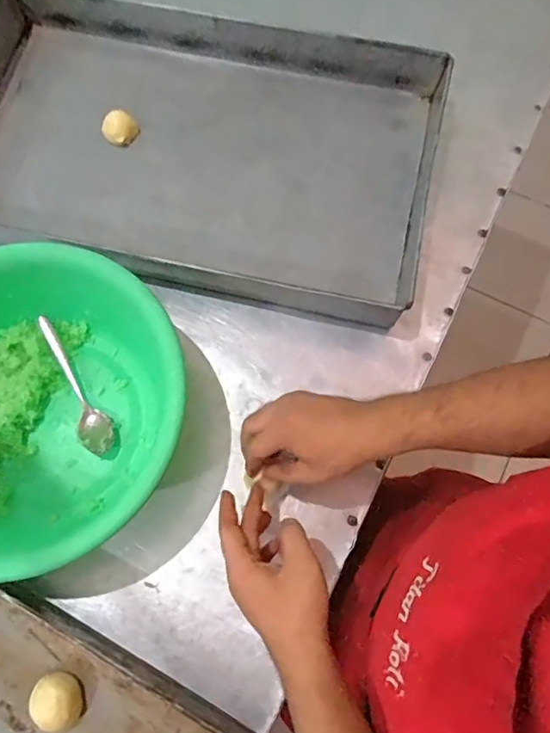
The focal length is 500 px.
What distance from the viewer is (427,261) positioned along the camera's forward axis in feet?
2.093

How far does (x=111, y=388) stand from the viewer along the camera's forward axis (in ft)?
1.835

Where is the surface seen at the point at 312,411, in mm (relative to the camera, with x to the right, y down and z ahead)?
(31, 40, 434)

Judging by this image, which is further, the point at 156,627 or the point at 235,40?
the point at 235,40

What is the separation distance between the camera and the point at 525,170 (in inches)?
65.96

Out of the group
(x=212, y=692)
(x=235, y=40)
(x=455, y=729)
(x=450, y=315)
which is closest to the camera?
(x=455, y=729)

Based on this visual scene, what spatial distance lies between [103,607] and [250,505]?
0.184m

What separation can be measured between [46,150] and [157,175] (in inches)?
6.24

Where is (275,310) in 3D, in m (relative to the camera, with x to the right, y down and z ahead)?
(-0.001, -0.066, 0.602)

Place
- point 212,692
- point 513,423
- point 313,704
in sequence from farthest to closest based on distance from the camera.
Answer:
point 212,692
point 513,423
point 313,704

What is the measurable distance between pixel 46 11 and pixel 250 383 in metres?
0.578

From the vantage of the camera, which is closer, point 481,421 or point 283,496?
point 481,421

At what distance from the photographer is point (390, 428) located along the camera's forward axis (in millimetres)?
415

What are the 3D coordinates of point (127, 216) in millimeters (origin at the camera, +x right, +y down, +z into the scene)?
(-188, -189, 637)

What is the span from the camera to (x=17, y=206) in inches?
25.18

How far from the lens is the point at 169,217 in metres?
0.634

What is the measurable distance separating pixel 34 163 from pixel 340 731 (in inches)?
27.93

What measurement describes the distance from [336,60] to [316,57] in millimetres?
28

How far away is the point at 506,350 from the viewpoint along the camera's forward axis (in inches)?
60.22

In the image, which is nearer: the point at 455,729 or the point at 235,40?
the point at 455,729

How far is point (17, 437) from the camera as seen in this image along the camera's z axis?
51.9 cm

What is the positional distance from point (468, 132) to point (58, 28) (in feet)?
1.882

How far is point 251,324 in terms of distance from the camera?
0.595 meters
